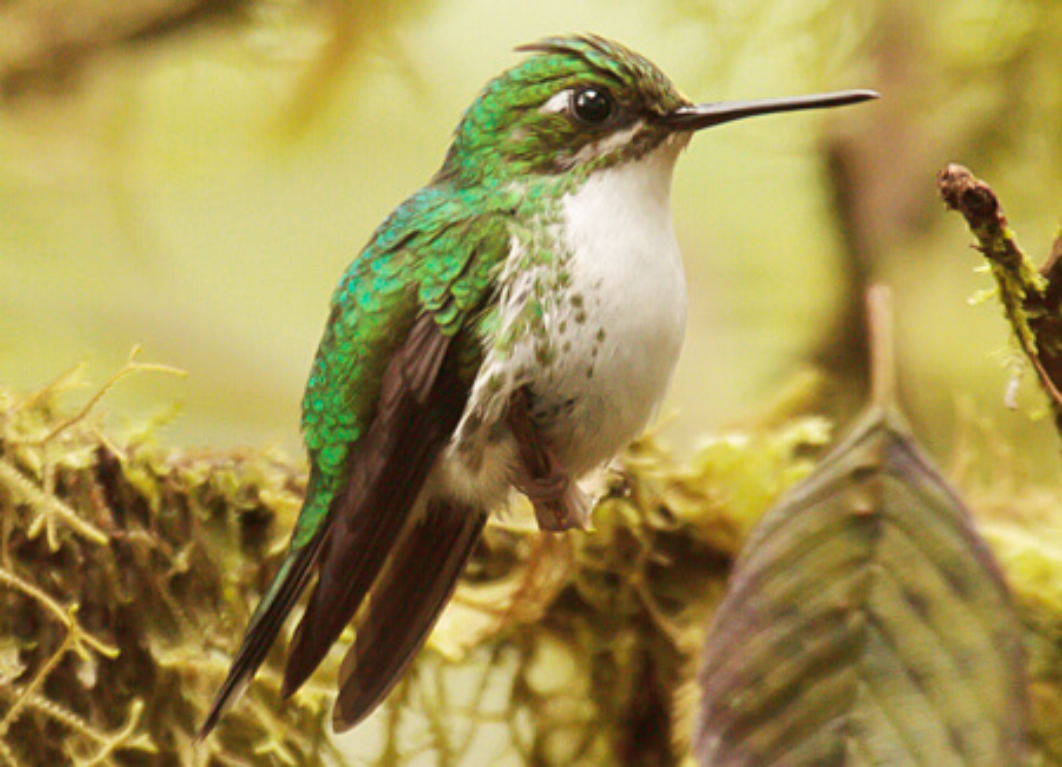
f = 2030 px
Which is the more faraway one, the spot at (81, 551) or the hummingbird at (487, 352)?
The spot at (81, 551).
How far into the scene is the spot at (206, 503), counting from the camera in cm?
22.5 cm.
Looking at this photo, what's the depth of the spot at (1025, 326) in cm?
17.5 cm.
Guess how far the spot at (539, 605) is from the lens. In cm, please.
24.1 cm.
